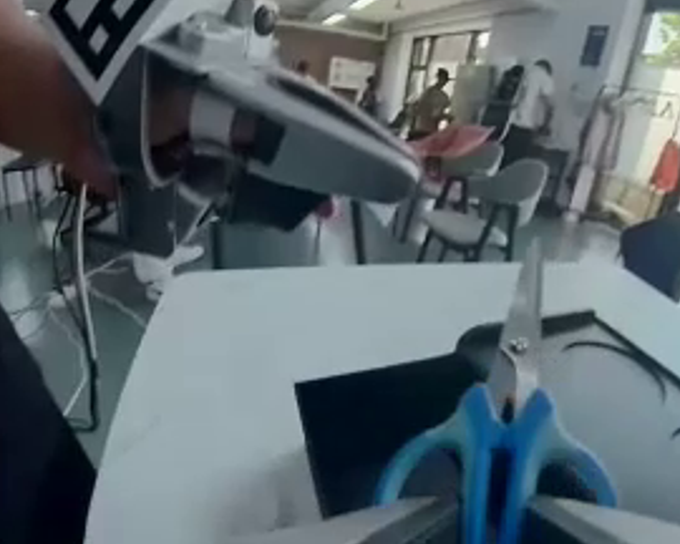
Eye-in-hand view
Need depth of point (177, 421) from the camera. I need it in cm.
28.9 cm, roughly.
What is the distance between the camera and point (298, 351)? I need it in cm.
36.3 cm, roughly.
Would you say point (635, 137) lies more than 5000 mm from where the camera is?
No.
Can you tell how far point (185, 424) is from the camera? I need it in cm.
Roughly 28.7 cm from the viewpoint.
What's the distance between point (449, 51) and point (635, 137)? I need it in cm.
That's roughly 305.0 cm.
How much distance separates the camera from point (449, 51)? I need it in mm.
Approximately 4980 mm.
